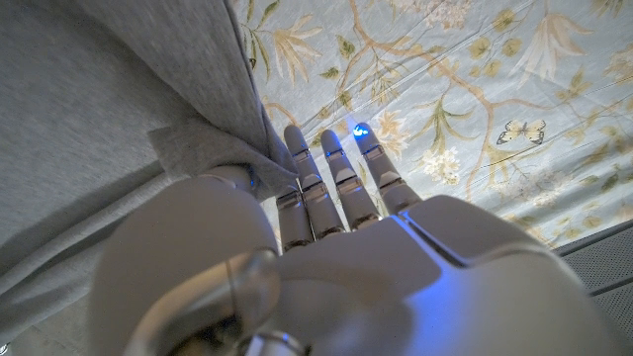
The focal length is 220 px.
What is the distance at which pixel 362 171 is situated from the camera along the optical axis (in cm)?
50.8

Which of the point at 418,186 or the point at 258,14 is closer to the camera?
the point at 258,14

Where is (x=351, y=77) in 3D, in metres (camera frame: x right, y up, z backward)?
(0.080, 0.195, -0.442)

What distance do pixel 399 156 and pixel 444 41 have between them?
20.9 cm

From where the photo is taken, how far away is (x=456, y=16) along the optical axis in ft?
1.272

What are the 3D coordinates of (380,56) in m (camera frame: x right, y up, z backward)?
(0.132, 0.223, -0.423)

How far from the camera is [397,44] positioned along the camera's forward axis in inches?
16.26

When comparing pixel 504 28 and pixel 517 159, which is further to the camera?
pixel 517 159

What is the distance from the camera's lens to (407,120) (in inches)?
18.05

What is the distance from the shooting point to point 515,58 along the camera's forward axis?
39.9 cm

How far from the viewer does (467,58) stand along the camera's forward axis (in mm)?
407

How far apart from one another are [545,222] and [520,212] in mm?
62

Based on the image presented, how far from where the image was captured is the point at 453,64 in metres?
0.413

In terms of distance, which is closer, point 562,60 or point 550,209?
point 562,60

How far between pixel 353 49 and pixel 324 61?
5.8 cm

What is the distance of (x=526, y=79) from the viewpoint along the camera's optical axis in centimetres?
40.8

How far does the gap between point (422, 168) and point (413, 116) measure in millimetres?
110

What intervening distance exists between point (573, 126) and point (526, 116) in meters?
0.088

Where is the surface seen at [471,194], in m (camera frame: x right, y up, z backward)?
(0.362, -0.023, -0.500)

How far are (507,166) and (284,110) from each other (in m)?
0.491

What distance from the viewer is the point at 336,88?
1.484ft
